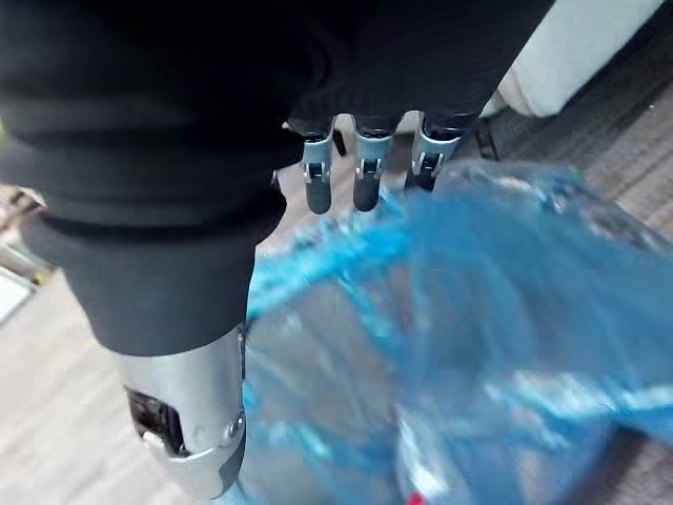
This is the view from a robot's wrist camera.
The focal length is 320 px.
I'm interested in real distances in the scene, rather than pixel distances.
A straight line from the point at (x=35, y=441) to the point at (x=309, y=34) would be 1194 mm long.
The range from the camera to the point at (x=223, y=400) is 82 mm.
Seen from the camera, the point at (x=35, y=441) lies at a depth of 819 mm.
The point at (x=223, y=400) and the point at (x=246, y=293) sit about 30 mm from each other.
